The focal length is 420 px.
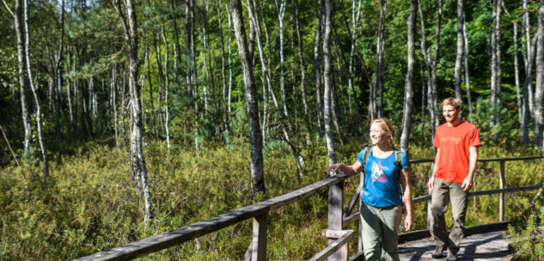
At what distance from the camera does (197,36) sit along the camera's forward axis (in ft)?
103

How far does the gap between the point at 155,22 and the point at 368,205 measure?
51.0 feet

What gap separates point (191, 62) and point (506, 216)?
1441 centimetres

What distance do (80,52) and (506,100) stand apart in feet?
96.8

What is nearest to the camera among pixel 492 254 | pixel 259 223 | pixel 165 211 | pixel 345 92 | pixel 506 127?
pixel 259 223

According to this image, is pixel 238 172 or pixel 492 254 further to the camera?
pixel 238 172

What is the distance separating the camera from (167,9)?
19.8m

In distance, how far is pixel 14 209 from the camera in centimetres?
802

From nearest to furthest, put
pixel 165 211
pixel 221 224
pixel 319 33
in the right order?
pixel 221 224, pixel 165 211, pixel 319 33

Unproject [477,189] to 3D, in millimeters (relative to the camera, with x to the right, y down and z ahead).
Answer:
(4676, 1363, 10046)

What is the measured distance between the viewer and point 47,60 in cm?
3151

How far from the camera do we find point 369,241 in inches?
171

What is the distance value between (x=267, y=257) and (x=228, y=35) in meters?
21.6

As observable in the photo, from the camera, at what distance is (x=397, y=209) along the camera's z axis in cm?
430

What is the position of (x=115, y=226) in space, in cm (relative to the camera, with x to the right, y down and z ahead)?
(-268, 163, 701)

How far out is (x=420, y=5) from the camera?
23385 mm

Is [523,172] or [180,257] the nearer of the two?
[180,257]

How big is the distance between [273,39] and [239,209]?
67.6 feet

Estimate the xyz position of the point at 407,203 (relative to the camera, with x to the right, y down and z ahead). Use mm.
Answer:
(1342, 739, 4321)

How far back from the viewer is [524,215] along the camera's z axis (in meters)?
8.35

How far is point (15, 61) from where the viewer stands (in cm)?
1218

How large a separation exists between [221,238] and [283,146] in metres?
6.30

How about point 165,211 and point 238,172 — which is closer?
point 165,211
